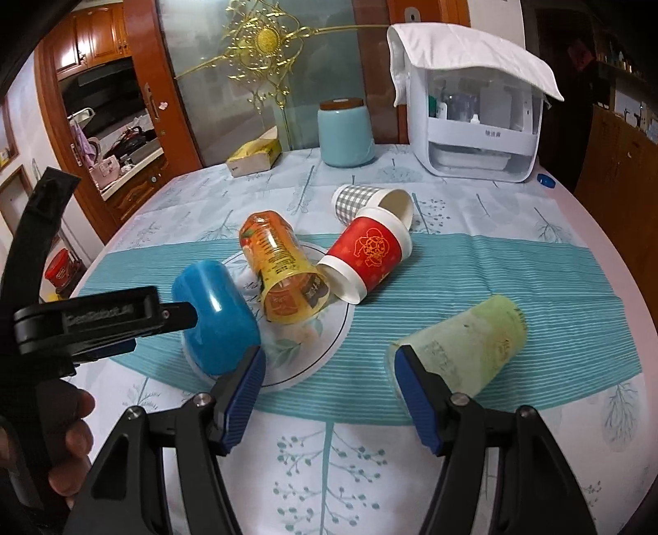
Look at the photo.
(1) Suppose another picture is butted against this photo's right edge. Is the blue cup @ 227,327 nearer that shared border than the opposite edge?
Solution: No
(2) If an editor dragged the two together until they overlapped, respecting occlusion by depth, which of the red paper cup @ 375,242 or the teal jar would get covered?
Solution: The teal jar
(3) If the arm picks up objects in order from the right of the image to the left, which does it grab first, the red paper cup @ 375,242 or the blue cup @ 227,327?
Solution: The red paper cup
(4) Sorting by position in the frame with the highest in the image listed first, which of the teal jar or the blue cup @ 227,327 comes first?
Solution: The teal jar
